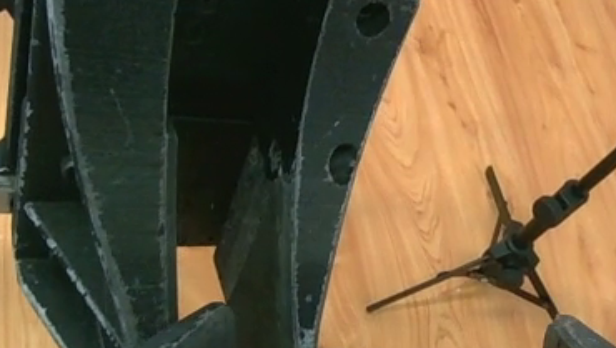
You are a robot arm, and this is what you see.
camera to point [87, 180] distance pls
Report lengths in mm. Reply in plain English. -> In this image, the depth of point [87, 180] is roughly 141 millimeters.
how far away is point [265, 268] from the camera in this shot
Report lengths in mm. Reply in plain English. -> Seen from the camera, point [265, 268] lies at a depth of 161 millimeters.
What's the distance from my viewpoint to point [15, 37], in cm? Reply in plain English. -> The distance from the camera to point [15, 37] is 17 centimeters.
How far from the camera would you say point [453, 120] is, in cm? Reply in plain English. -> The camera sees point [453, 120] at a depth of 67 centimeters.
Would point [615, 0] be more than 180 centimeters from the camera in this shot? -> no
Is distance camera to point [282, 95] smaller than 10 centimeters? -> no
